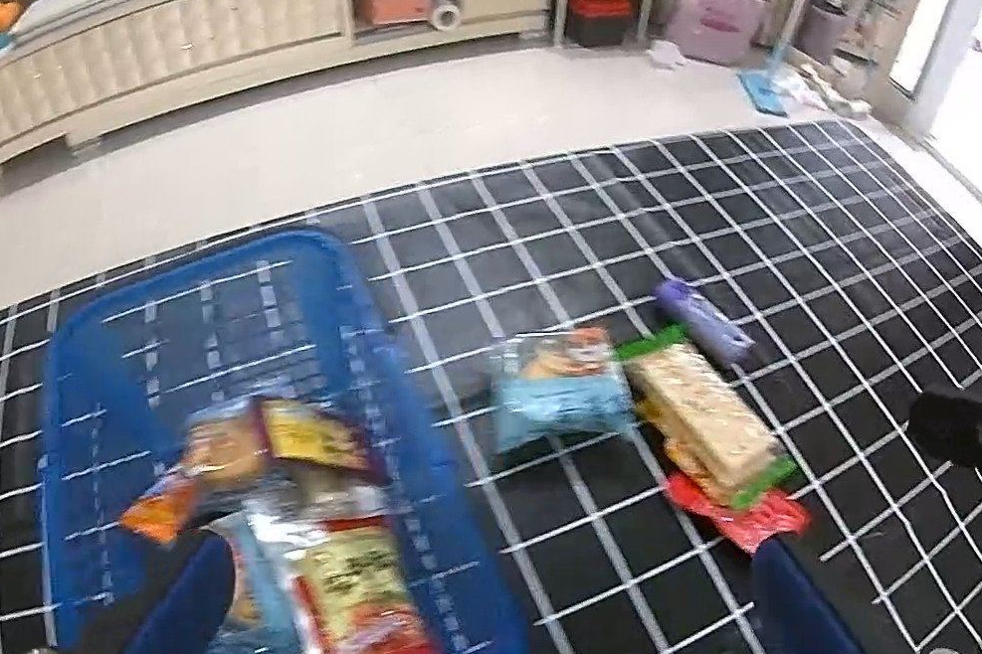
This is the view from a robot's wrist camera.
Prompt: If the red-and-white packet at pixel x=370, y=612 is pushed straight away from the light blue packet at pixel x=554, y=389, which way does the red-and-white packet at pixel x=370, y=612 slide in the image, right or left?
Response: left

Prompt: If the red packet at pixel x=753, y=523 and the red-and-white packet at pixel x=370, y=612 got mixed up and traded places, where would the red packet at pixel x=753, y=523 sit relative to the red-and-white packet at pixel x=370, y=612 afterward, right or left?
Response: left

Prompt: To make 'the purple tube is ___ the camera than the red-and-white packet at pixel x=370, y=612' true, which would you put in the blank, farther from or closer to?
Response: farther from

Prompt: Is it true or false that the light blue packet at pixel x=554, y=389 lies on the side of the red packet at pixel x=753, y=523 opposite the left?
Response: false

